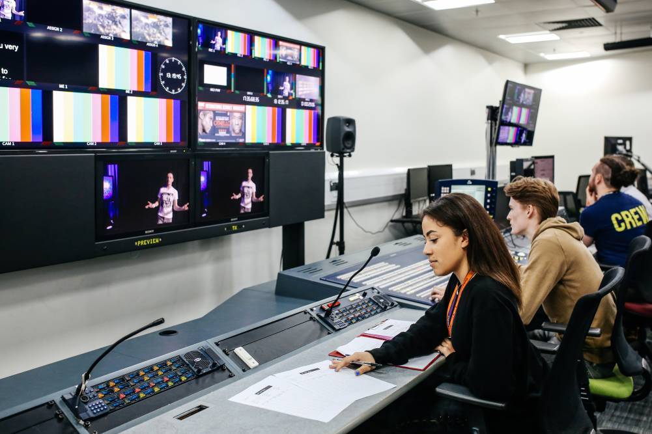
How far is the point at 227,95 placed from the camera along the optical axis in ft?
9.75

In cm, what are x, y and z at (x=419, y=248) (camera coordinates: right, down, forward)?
(55, 19, 330)

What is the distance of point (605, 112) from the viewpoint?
8.09 meters

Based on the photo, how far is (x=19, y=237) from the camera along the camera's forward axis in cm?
221

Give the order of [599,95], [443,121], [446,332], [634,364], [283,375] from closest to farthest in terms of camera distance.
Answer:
[283,375] < [446,332] < [634,364] < [443,121] < [599,95]

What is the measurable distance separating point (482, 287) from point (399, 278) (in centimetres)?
104

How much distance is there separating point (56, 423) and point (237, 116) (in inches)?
80.5

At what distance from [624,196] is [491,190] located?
91 cm

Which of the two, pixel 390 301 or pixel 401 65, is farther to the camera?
pixel 401 65

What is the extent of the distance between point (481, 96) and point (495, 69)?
2.19 feet

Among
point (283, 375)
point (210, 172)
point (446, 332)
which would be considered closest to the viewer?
point (283, 375)

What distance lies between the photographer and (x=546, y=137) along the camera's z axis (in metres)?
8.71

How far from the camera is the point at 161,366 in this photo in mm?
1547

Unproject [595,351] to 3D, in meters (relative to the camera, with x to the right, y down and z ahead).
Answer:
(1.08, 0.54, 2.24)

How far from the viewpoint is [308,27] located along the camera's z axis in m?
4.30

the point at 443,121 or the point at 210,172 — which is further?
the point at 443,121

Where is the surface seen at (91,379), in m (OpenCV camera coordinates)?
(-0.63, 0.43, 1.50)

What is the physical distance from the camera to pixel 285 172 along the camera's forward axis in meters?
3.29

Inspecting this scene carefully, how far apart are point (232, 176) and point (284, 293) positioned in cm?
78

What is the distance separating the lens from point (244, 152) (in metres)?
3.04

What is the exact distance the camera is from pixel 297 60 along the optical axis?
3330 millimetres

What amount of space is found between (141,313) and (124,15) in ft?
5.33

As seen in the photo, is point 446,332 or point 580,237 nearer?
point 446,332
